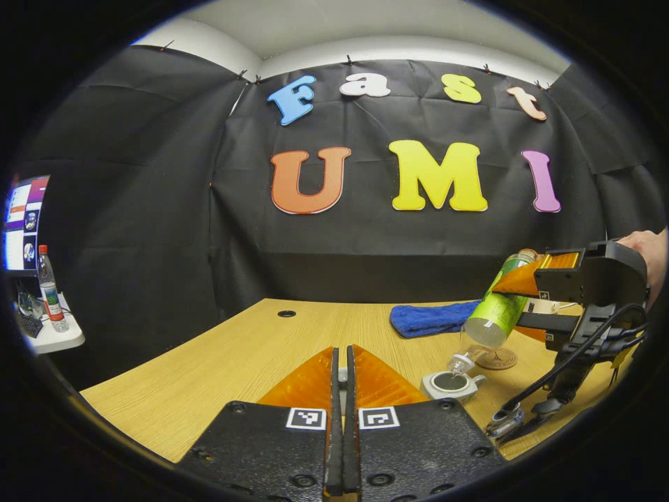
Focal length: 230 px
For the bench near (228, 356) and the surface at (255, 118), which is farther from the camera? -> the surface at (255, 118)
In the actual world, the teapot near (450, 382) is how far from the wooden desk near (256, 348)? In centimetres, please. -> 34.2 cm
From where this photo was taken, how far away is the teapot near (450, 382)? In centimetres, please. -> 17.9 cm
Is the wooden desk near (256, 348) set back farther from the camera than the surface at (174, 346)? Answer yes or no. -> no
